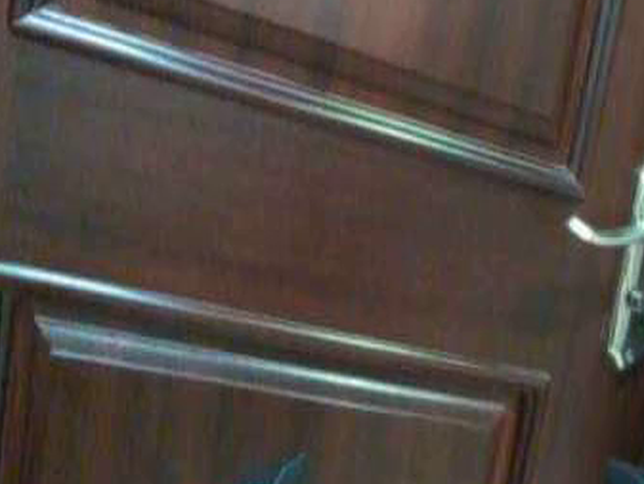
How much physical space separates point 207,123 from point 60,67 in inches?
3.85

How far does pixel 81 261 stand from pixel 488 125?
1.032 ft

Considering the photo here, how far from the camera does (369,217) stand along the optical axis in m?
0.49

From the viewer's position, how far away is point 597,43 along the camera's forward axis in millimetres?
493

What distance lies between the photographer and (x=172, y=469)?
1.658 feet

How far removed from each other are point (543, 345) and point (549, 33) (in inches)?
7.78

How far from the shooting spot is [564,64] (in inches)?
19.40

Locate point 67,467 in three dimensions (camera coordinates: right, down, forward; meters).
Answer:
(-0.186, 0.127, 0.499)

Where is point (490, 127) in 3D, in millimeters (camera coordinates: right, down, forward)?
(137, -70, 494)

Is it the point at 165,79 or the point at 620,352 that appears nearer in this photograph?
the point at 165,79

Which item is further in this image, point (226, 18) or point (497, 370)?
point (497, 370)

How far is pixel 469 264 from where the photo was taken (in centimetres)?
50.6

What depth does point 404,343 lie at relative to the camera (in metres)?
0.51

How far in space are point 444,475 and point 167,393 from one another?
0.763 feet

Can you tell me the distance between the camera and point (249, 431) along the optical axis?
507 millimetres

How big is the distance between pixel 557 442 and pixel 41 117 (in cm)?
45.1

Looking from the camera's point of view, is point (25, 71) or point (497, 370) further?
point (497, 370)

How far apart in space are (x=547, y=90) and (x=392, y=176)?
14.0 cm

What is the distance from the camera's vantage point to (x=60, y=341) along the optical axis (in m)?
0.49

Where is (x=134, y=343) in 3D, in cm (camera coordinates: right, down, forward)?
(-13.5, 5.7, 48.9)

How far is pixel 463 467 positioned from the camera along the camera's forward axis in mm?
529
